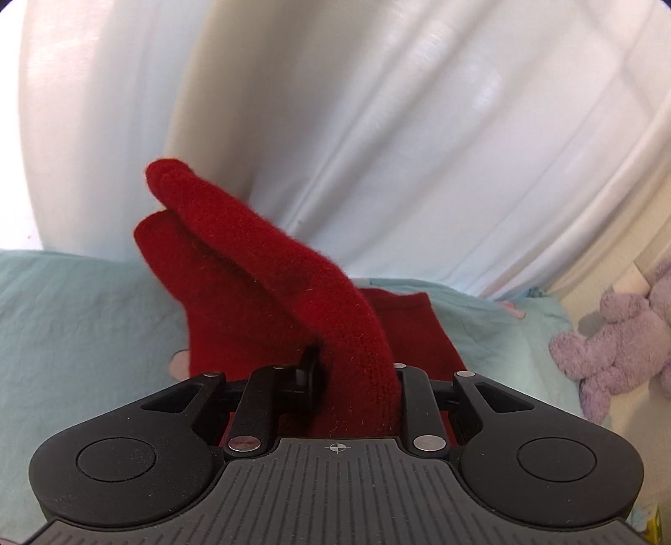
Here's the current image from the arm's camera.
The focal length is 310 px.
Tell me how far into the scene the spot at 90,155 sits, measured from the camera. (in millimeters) The depth is 217 millimeters.
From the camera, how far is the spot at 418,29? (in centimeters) Close to 19.5 centimeters.
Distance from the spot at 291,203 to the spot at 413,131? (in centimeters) Around 15.1 centimeters, point to point.
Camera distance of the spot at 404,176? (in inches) Looks like 13.2 inches.
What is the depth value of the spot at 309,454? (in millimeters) It's about 60 millimeters away.
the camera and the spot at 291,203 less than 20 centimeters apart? no
